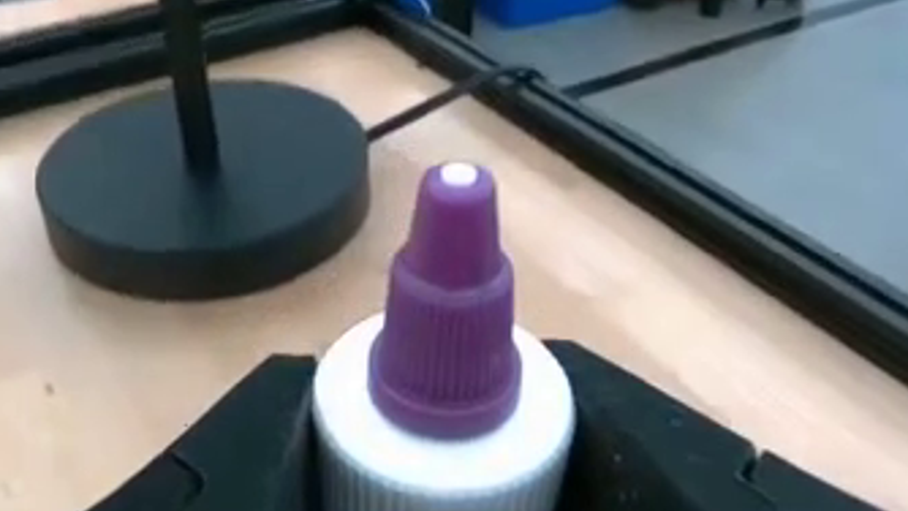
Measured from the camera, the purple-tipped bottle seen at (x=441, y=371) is 78 millimetres away.
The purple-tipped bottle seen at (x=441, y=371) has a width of 11 millimetres.
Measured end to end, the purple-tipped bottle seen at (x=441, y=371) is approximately 25 millimetres.
